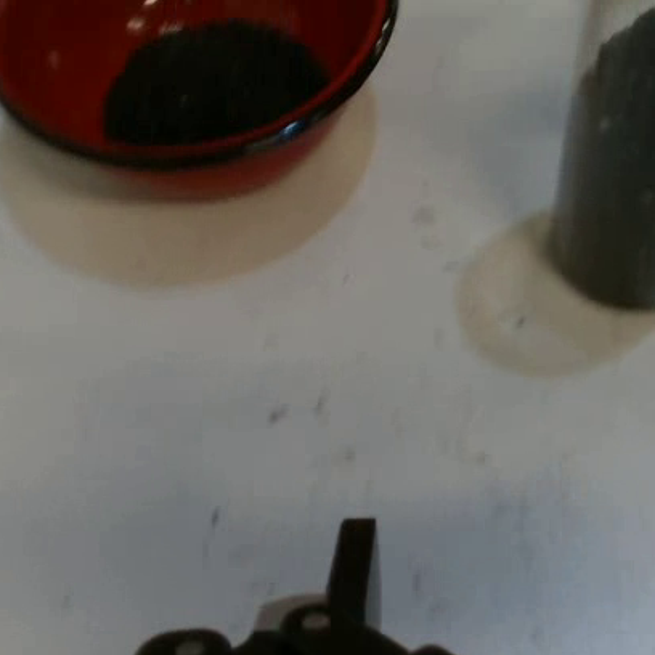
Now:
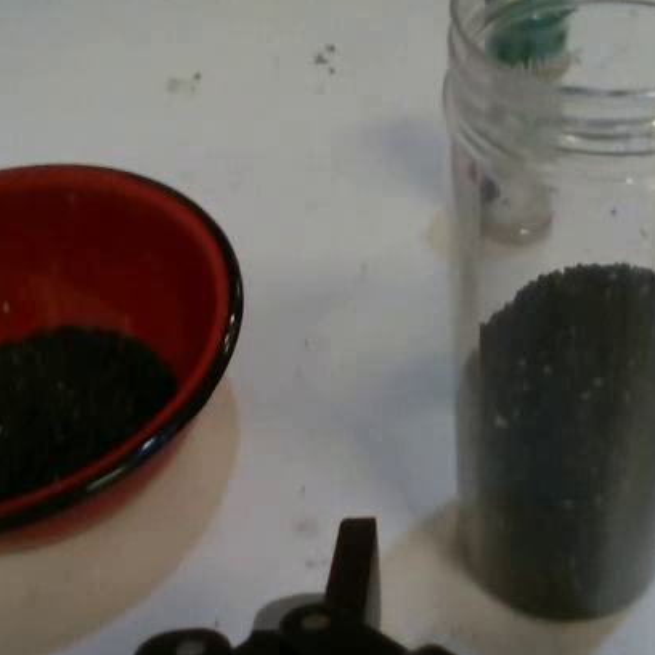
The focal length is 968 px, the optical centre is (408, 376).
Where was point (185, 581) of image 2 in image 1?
[325, 243]
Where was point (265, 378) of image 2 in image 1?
[402, 87]
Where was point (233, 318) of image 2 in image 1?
[387, 24]
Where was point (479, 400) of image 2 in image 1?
[591, 105]
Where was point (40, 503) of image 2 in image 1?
[230, 151]
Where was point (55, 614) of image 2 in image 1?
[222, 253]
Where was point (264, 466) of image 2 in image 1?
[395, 161]
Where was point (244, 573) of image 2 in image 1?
[373, 243]
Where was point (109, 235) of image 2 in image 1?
out of view
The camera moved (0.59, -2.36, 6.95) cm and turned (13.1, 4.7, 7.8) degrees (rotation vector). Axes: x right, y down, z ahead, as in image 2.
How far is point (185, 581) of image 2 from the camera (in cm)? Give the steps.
Same point in image 1: (325, 243)
Lens distortion: small
Corrected for the turn = (325, 243) rotated by (-13.1, -4.7, -7.8) degrees = (242, 483)
Parallax in y = 483 − 581 = -98 px
Pixels from centre = 483 − 376 = 107 px
Depth = (focal length × move down − pixels from centre × move ahead) / parallax = (968 × (-2.36) − 107 × 6.95) / (-98) = (-2284.48 − 743.65) / (-98) = -3028.13 / (-98) = 30.9 cm
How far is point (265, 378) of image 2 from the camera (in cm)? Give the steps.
Same point in image 1: (402, 87)
Lens distortion: small
Corrected for the turn = (402, 87) rotated by (-13.1, -4.7, -7.8) degrees = (301, 324)
Parallax in y = 324 − 378 = -54 px
Pixels from centre = 324 − 376 = -52 px
Depth = (focal length × move down − pixels from centre × move ahead) / parallax = (968 × (-2.36) − (-52) × 6.95) / (-54) = (-2284.48 − (-361.4)) / (-54) = -1923.08 / (-54) = 35.6 cm
